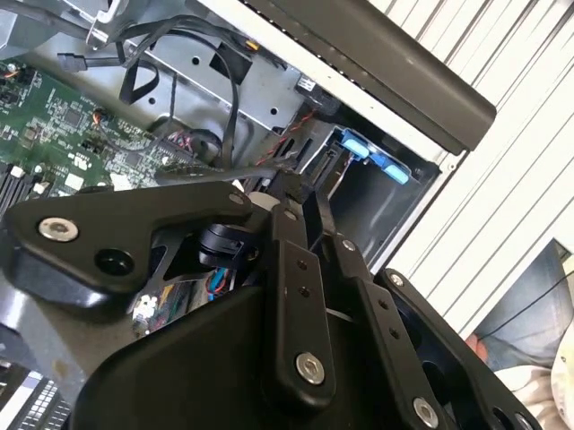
How far back from the lens is the point at <257, 348> (inches)? No need to be exact. Answer in JSON. Answer: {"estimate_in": 3}
How far back from the lens is the point at <556, 133> (inches)? No need to be exact. Answer in JSON. Answer: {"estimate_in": 16}
How far back from the lens is the point at <295, 255> (inches)? No need to be exact. Answer in JSON. Answer: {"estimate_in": 4}
How far back from the lens is the point at <438, 220> (inches)? No need to be exact. Answer in JSON. Answer: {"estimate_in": 16}
How far back from the lens is the point at <25, 380> (inches)? No need to be exact. Answer in JSON. Answer: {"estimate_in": 14}
